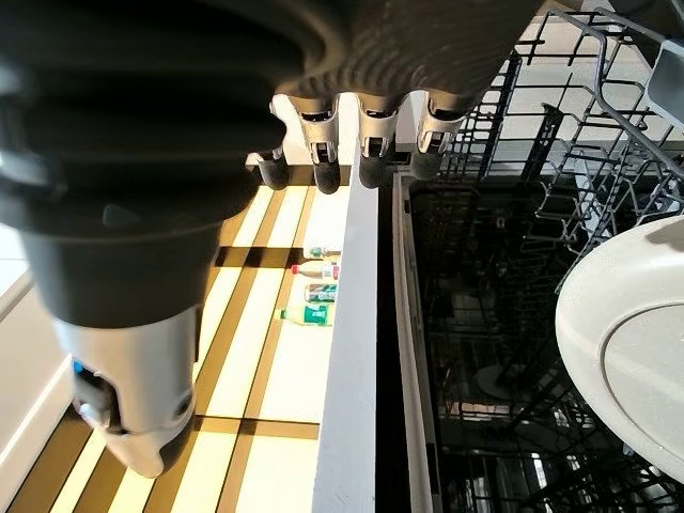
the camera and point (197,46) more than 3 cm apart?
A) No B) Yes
B)
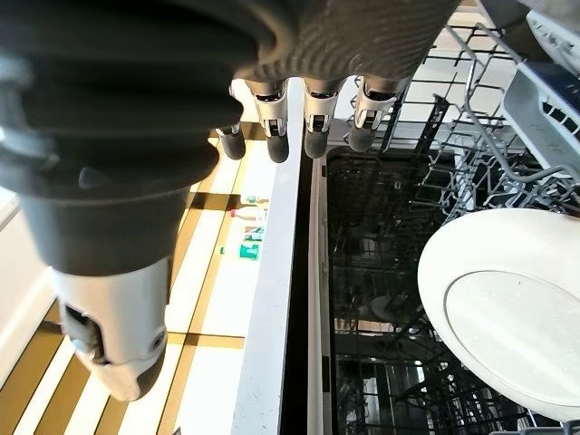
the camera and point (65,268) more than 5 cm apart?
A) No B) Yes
B)
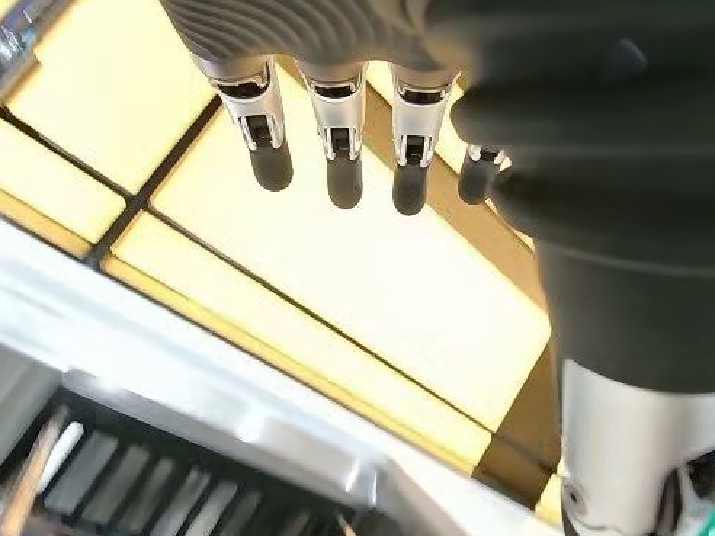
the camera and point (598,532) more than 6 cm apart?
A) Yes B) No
A)
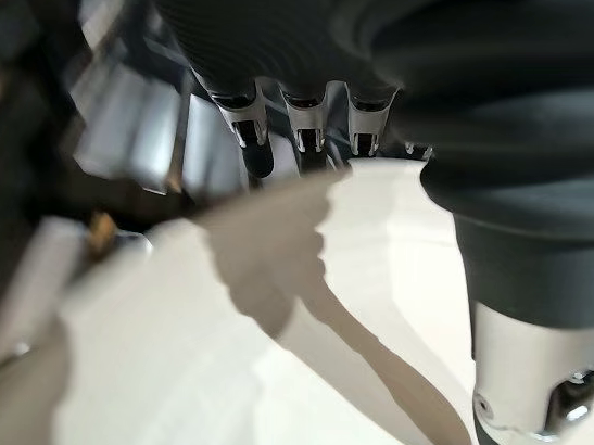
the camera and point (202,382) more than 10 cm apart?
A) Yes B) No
A)
